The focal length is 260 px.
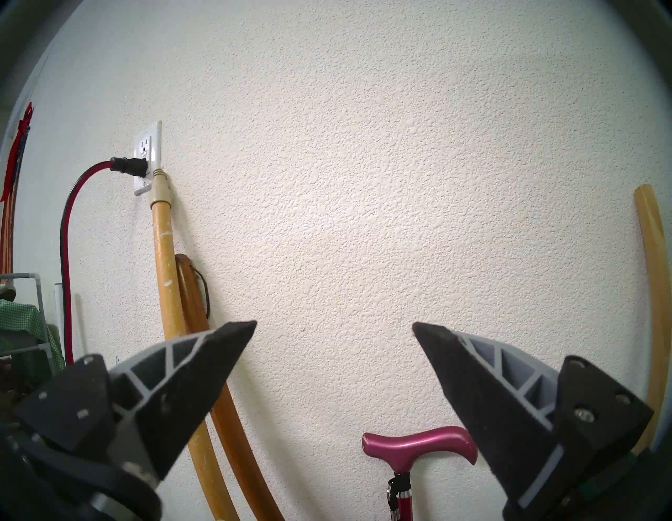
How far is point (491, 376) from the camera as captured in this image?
6.4 cm

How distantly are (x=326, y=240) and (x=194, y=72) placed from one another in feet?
1.171

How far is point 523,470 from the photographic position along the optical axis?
0.049m

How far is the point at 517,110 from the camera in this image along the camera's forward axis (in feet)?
0.748

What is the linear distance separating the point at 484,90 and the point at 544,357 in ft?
0.917

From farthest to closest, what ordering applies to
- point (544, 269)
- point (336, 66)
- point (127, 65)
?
point (127, 65) → point (336, 66) → point (544, 269)

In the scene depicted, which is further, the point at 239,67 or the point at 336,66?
the point at 239,67

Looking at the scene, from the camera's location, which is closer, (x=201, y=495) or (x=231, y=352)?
(x=231, y=352)

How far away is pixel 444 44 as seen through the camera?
9.77 inches

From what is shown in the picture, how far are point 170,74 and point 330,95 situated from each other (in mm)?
316

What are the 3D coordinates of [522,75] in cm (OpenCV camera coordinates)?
(20.4, -19.9, 22.4)

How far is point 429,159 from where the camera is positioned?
256 millimetres

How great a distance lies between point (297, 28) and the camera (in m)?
0.301

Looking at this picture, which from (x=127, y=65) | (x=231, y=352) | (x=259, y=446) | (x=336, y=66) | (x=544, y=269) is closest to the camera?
(x=231, y=352)

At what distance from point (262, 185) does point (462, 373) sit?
0.299 metres

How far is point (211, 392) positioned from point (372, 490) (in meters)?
0.314

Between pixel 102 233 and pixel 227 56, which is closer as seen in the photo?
pixel 227 56

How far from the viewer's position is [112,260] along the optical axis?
16.29 inches

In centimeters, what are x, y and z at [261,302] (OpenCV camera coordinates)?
(-9.0, 5.4, 31.4)

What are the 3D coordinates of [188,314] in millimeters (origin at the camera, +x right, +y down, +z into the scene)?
(-184, 70, 309)

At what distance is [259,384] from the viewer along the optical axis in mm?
315

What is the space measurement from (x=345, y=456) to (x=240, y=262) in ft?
0.888

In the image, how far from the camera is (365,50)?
27.5 cm
